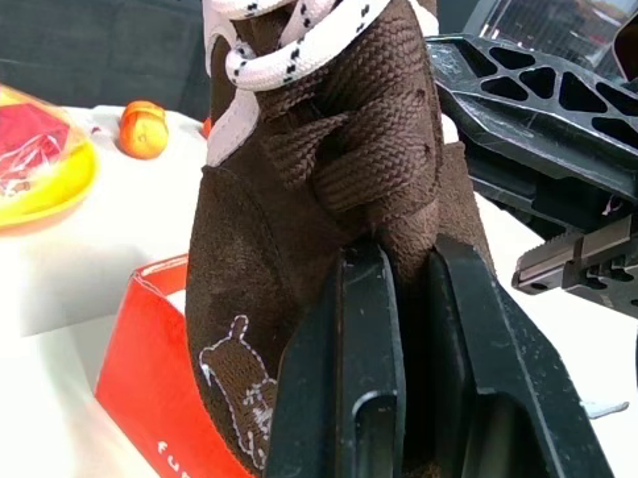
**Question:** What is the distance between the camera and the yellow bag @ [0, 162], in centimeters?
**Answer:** 36.5

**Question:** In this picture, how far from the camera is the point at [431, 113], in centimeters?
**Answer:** 8.2

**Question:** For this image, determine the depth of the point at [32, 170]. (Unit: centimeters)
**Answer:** 37.6

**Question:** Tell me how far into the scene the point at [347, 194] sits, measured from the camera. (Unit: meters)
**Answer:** 0.084

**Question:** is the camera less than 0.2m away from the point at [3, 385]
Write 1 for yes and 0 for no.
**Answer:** 0

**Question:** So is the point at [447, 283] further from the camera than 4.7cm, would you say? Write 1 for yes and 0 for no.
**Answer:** 1

